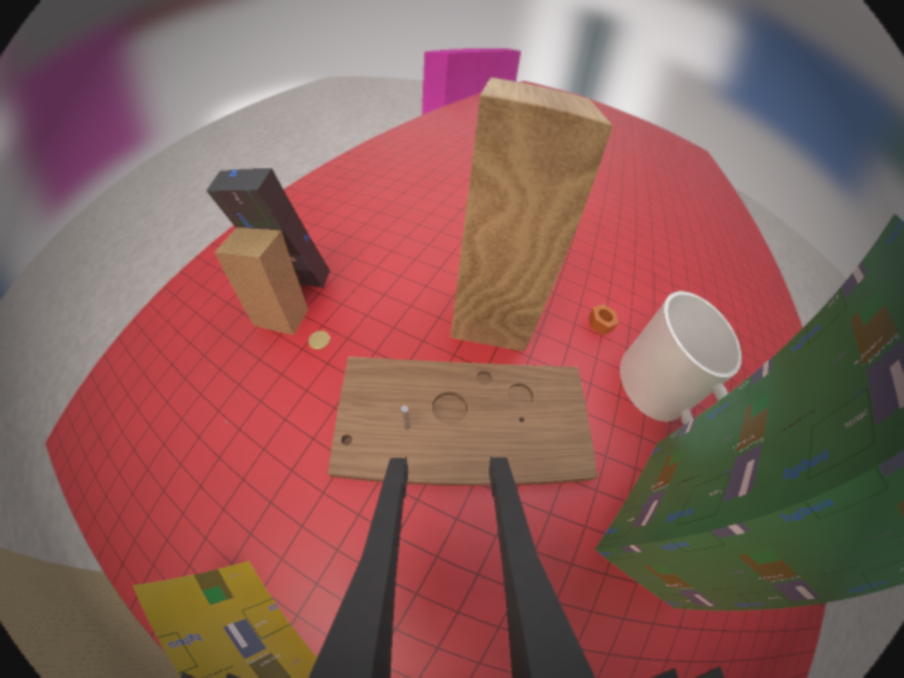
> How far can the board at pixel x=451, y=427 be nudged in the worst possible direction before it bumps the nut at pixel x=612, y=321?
5.8cm
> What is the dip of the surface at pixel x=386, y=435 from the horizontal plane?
0 degrees
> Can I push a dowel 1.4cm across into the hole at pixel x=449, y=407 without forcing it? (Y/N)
Y
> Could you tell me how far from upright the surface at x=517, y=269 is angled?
0 degrees
